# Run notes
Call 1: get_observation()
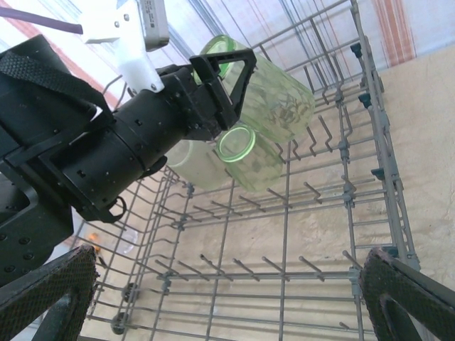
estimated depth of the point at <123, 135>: 218 mm
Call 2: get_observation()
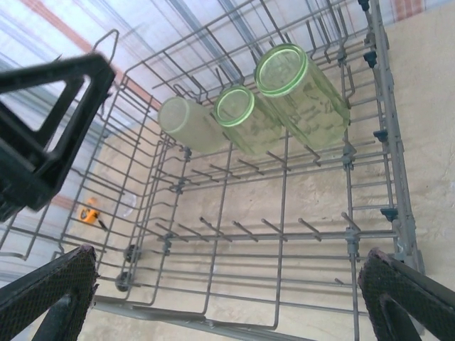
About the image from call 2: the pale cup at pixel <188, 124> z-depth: 426 mm
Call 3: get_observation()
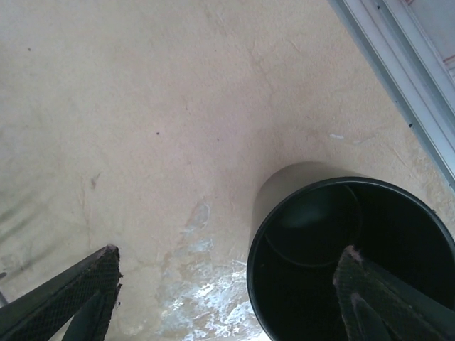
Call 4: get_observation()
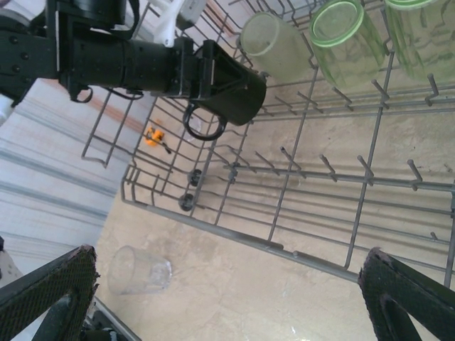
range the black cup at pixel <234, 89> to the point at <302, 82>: 170 mm
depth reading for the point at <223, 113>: 386 mm
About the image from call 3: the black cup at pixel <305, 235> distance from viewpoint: 201 mm
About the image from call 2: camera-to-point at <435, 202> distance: 317 mm
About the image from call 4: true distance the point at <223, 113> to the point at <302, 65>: 153 mm
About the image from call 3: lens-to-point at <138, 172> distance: 215 mm
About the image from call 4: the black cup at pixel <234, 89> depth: 357 mm
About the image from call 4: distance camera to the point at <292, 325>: 359 mm
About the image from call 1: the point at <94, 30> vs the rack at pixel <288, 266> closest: the point at <94, 30>
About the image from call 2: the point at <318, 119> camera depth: 339 mm
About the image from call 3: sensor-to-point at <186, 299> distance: 220 mm
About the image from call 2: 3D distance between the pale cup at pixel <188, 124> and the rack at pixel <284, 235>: 213 mm
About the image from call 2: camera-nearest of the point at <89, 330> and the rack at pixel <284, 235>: the rack at pixel <284, 235>
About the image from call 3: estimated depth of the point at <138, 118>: 211 mm
